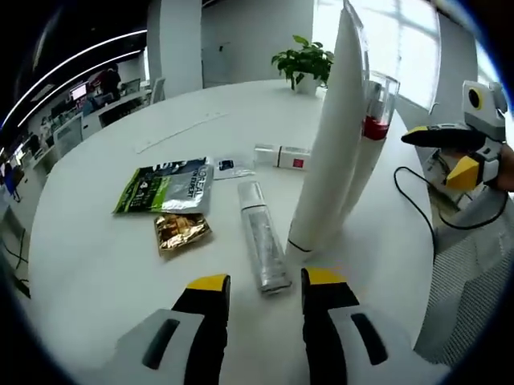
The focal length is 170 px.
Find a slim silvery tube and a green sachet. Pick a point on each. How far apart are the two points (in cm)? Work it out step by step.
Slim silvery tube: pixel (261, 237), depth ≈ 14.5 cm
Green sachet: pixel (165, 186), depth ≈ 22.1 cm
Gap in the image plane ≈ 14.9 cm
Depth gap = 22.1 - 14.5 = 7.6 cm
Straight-line distance = sqrt(gap in the image plane^2 + depth gap^2) = sqrt(14.9^2 + 7.6^2) = 16.7 cm
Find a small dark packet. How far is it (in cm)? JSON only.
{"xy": [227, 166], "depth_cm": 26.3}
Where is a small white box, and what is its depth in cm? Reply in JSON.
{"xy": [281, 155], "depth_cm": 25.1}
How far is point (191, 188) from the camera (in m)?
0.219
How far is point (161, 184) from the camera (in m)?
0.225
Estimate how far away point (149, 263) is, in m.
0.143
